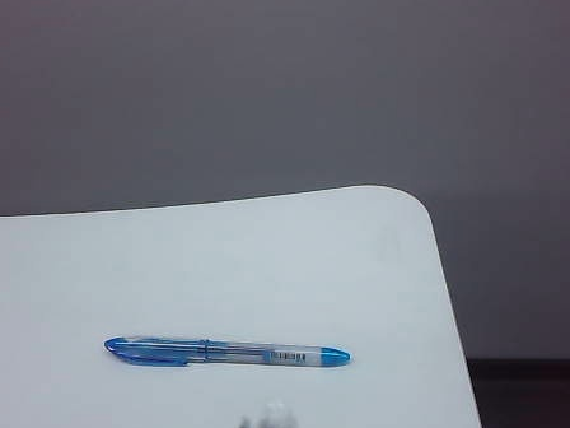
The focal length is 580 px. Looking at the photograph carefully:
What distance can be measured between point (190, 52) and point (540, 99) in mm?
467

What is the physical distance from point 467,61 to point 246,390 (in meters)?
0.566

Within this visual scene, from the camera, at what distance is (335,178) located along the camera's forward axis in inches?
34.02

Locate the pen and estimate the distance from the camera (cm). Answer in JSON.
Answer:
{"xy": [228, 354], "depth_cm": 35.7}

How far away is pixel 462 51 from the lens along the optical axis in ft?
2.412

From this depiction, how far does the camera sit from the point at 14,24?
29.83 inches

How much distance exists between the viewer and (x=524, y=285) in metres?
0.971

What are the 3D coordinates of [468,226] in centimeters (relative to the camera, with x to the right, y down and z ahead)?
(28.9, 1.9, 90.1)

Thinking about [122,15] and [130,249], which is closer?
[130,249]

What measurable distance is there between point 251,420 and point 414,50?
0.560 metres

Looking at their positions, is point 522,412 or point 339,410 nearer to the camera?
point 339,410

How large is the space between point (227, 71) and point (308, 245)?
0.410 meters

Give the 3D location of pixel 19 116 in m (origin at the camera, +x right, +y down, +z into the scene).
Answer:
(-0.377, -0.139, 0.841)

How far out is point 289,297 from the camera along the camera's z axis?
39.4cm

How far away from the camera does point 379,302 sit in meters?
0.383

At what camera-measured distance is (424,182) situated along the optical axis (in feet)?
2.810

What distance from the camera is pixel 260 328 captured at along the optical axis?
374mm
